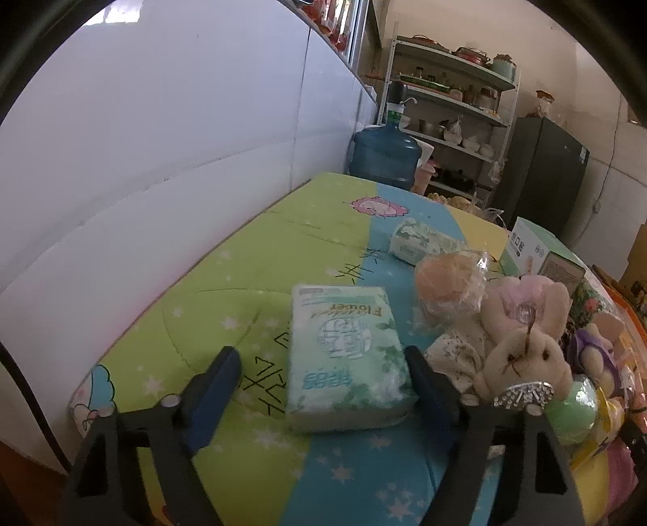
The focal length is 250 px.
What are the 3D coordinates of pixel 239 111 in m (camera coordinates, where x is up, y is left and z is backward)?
(0.152, 0.073, -0.174)

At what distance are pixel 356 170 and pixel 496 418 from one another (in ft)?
3.024

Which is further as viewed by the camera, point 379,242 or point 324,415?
point 379,242

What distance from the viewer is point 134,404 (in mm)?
84

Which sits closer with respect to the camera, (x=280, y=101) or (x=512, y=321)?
(x=512, y=321)

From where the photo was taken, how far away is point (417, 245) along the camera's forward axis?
19.5 cm

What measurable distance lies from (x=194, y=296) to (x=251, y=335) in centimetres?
5.2

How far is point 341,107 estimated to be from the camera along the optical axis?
513 millimetres

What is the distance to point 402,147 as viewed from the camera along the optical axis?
0.754 metres

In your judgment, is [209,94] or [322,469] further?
[209,94]

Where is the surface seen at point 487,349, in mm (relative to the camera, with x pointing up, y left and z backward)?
(-36, -89, -108)

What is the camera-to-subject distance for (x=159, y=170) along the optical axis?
0.120 meters

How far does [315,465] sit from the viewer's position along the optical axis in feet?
0.269

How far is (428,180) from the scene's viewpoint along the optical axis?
120.3 cm

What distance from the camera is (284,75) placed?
0.708ft

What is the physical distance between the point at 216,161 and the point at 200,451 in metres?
0.200

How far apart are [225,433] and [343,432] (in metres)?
0.052

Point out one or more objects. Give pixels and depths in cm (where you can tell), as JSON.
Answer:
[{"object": "fuzzy beige plush rabbit", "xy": [522, 348], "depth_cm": 8.3}, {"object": "sparkly rhinestone clip", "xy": [524, 395]}, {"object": "soft tissue pack", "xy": [344, 356], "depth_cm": 9.6}, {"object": "white tiled wall", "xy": [162, 142], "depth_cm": 11.3}, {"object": "lacy floral cloth", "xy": [457, 352], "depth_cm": 11.6}]
